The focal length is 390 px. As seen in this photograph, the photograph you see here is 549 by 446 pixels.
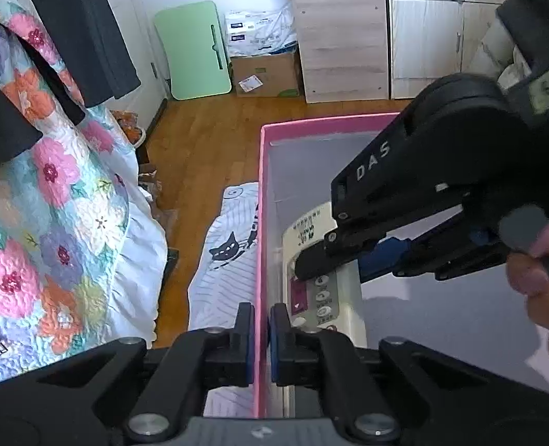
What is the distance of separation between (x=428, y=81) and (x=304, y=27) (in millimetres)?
705

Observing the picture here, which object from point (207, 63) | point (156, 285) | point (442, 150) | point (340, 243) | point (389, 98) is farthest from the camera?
point (207, 63)

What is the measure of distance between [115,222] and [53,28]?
1.741 feet

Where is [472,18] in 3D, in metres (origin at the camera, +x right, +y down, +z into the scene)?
(0.999, -1.011, 1.551)

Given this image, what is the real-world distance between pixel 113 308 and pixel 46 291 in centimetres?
27.5

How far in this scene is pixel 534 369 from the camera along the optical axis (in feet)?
0.634

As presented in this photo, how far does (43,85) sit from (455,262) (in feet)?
3.076

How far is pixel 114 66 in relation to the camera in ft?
2.389

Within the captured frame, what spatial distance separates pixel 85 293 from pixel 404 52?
176.8 cm

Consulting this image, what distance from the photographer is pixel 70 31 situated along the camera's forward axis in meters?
0.669

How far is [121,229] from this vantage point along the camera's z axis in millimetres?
1003

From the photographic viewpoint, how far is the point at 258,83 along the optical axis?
2.095 metres

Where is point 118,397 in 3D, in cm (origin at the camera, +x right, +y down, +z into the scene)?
(-3.3, 3.7, 7.2)

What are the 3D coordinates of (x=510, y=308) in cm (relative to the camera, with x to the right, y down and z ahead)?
(16.3, 5.9, 22.6)

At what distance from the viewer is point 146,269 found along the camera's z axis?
1084 millimetres

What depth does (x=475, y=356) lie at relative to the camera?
0.685 ft

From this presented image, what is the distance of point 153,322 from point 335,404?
1117 millimetres

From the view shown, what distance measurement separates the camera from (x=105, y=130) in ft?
3.250

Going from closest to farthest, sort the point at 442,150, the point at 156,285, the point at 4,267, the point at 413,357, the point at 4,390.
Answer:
the point at 4,390 < the point at 413,357 < the point at 442,150 < the point at 4,267 < the point at 156,285

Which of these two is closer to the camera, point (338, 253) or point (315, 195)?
point (338, 253)

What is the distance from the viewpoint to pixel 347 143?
232mm

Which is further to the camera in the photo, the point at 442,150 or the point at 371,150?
the point at 371,150

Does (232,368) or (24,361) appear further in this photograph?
(24,361)
